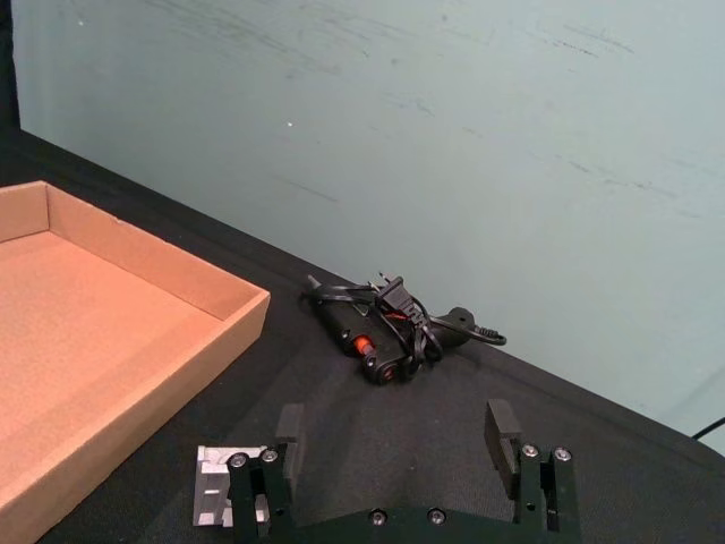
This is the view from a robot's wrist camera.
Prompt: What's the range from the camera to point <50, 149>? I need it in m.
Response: 0.470 m

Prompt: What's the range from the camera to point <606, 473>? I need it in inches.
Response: 12.4 in

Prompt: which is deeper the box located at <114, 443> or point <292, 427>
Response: The box located at <114, 443>

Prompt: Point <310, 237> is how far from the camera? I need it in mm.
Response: 767 mm

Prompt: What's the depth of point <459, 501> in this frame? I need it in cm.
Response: 25.3 cm

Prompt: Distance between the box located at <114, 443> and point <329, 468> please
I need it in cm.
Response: 10.9 cm

